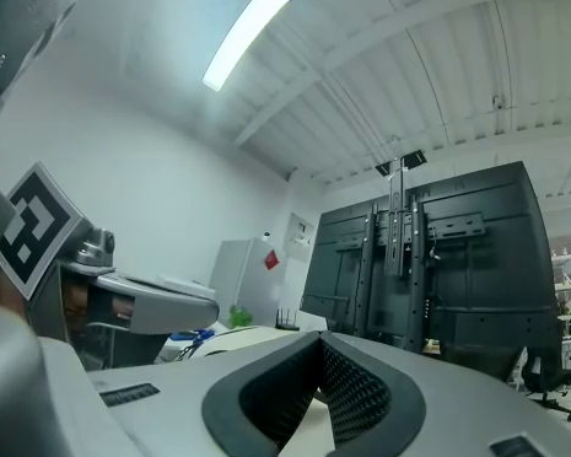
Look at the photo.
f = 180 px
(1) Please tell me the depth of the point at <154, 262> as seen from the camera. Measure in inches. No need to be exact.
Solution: Estimated at 66 inches.
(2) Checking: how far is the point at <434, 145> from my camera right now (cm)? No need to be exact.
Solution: I'd estimate 174 centimetres.
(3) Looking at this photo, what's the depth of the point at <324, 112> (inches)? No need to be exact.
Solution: The depth is 75 inches.
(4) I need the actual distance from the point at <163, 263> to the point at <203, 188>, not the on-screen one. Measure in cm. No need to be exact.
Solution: Roughly 91 centimetres.
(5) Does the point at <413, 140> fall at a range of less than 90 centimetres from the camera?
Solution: No
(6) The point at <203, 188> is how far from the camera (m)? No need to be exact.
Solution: Around 2.09 metres.
